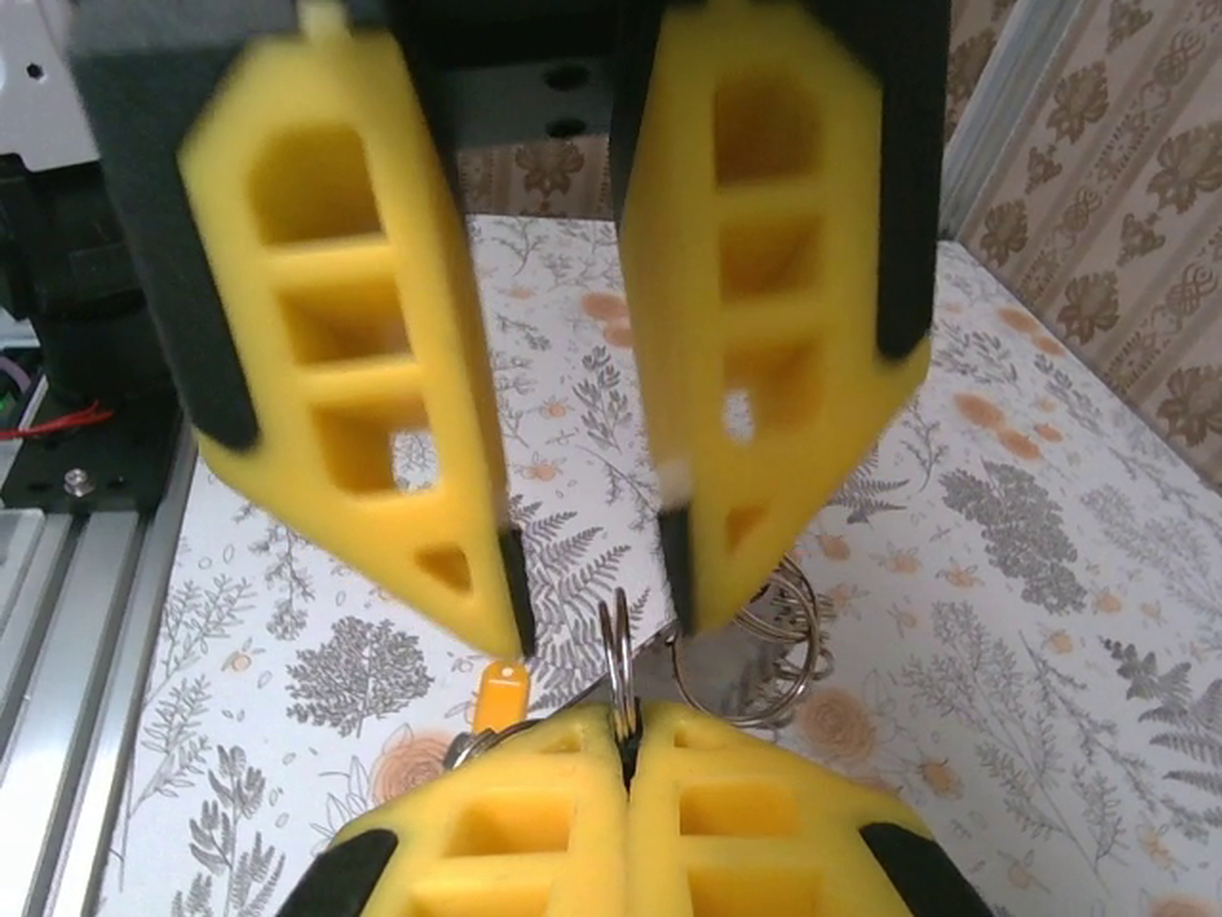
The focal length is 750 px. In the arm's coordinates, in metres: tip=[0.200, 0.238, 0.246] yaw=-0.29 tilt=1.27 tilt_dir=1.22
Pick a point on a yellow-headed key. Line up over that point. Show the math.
Yellow-headed key: pixel (501, 692)
Where the gripper would land: below the image
Gap right in the image ≈ -0.009 m
Gap up in the image ≈ 0.135 m
Image right, in the arm's axes = (cos(yaw), sin(yaw)) = (cos(-0.29), sin(-0.29)) = (0.958, -0.286)
Image up, in the arm's axes = (-sin(yaw), cos(yaw)) = (0.286, 0.958)
Move = gap right × image right + gap up × image up = -0.009 × (0.958, -0.286) + 0.135 × (0.286, 0.958) = (0.030, 0.132) m
Target = tip + move = (0.200, 0.238) + (0.030, 0.132) = (0.230, 0.370) m
Length of the move = √(0.030² + 0.132²) = 0.135 m
Lined up already (within 0.02 m)? 0.135 ≥ 0.02, so no
